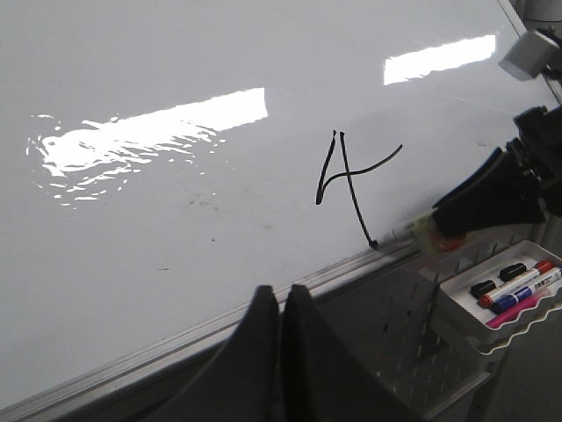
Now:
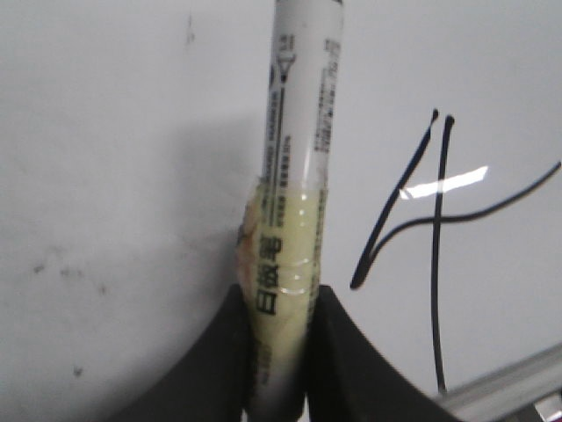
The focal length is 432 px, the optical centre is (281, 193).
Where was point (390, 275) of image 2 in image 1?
[333, 198]
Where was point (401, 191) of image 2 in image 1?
[328, 164]
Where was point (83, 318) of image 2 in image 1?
[211, 220]
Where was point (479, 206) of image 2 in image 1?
[366, 166]
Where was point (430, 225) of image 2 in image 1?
[345, 176]
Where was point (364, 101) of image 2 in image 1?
[302, 129]
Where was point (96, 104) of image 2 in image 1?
[201, 142]
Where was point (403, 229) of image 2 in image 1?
[333, 178]
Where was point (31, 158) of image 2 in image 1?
[183, 163]
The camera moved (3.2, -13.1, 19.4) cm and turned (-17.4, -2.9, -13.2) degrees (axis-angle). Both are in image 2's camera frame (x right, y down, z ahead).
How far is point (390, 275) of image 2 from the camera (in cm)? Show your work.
In image 1: (333, 198)
Lens distortion: small
Corrected for the turn = (333, 198) rotated by (17.4, 2.9, 13.2) degrees = (371, 79)
Parallax in y = 79 − 275 = -196 px
Pixels from centre = 79 − 193 = -114 px
Depth = (focal length × move down − pixels from centre × move ahead) ÷ parallax = (432 × (-13.1) − (-114) × 19.4) ÷ (-196) = (-5659.2 − (-2211.6)) ÷ (-196) = -3447.6 ÷ (-196) = 17.6 cm
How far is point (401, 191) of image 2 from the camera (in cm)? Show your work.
In image 1: (328, 164)
Lens distortion: small
Corrected for the turn = (328, 164) rotated by (17.4, 2.9, 13.2) degrees = (376, 41)
Parallax in y = 41 − 191 = -150 px
Pixels from centre = 41 − 193 = -152 px
Depth = (focal length × move down − pixels from centre × move ahead) ÷ parallax = (432 × (-13.1) − (-152) × 19.4) ÷ (-150) = (-5659.2 − (-2948.8)) ÷ (-150) = -2710.4 ÷ (-150) = 18.1 cm
